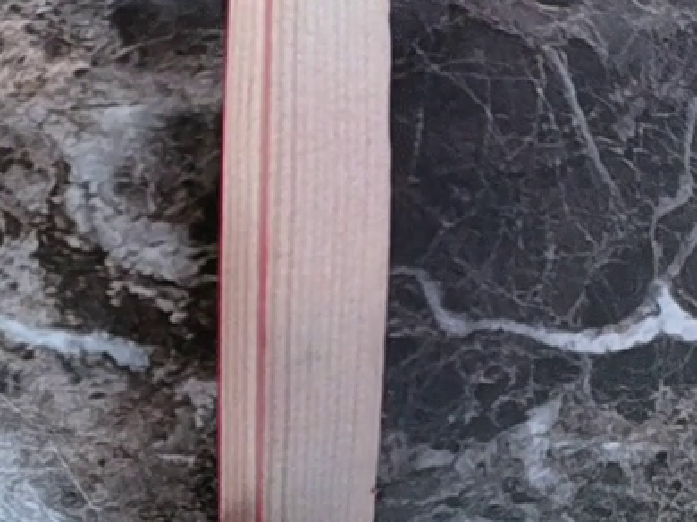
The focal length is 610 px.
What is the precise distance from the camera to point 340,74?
7.3 cm

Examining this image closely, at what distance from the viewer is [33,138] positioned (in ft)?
0.294

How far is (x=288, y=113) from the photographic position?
0.072 meters

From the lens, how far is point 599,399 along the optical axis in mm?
120

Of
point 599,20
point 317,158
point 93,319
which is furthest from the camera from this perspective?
point 599,20

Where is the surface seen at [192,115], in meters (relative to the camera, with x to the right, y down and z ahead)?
(-0.025, -0.024, 0.096)

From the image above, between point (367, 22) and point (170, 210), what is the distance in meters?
0.044

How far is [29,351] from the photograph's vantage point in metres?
0.092

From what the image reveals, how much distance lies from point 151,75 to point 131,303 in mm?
38

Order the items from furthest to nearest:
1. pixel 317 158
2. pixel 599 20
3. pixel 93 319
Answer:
pixel 599 20 > pixel 93 319 > pixel 317 158

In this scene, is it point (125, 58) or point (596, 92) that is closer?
point (125, 58)

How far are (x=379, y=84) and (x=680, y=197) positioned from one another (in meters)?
0.085

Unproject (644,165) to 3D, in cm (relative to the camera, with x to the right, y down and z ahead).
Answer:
(6.3, -2.0, 12.0)

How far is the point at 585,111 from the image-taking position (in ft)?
0.377

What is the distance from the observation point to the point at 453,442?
112 millimetres

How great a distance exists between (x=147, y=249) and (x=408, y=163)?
47 millimetres

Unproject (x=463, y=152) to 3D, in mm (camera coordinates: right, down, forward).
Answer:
(21, -19, 108)

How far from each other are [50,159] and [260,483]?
0.199 ft

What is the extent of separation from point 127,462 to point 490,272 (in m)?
0.073

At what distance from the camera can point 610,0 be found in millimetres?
116

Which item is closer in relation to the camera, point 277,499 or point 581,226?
point 277,499

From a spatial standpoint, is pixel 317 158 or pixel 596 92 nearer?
pixel 317 158

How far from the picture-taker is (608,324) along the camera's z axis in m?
0.119
